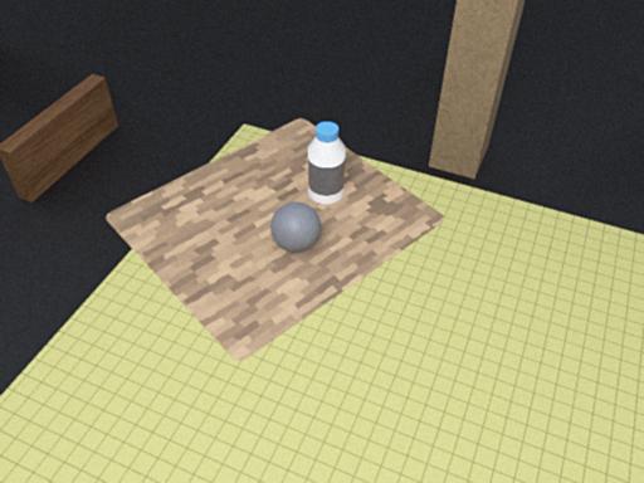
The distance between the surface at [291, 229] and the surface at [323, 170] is 115 millimetres.
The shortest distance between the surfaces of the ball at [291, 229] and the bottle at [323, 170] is 56 millimetres.
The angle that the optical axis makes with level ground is 46 deg.
